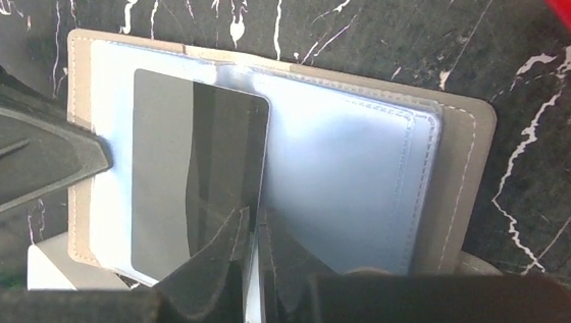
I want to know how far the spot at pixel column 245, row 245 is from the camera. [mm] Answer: 112
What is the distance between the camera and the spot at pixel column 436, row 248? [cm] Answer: 12.5
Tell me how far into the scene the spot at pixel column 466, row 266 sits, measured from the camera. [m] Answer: 0.124
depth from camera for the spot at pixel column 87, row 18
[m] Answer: 0.192
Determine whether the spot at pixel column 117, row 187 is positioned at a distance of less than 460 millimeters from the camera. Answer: Yes.
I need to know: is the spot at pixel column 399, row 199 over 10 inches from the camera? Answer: No.
